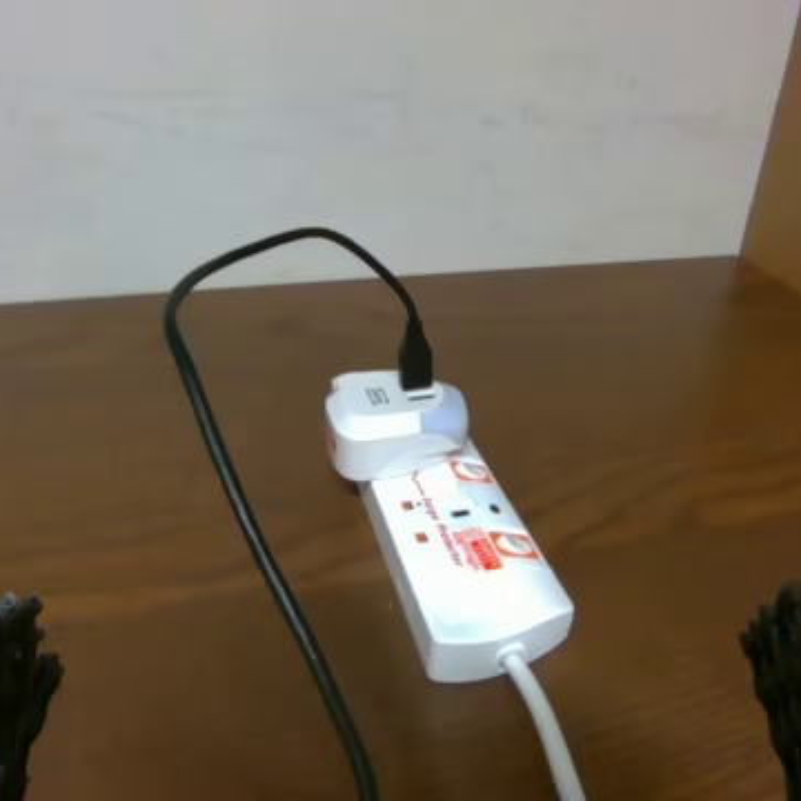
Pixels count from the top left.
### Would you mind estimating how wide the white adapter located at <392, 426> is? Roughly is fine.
roughly 68mm

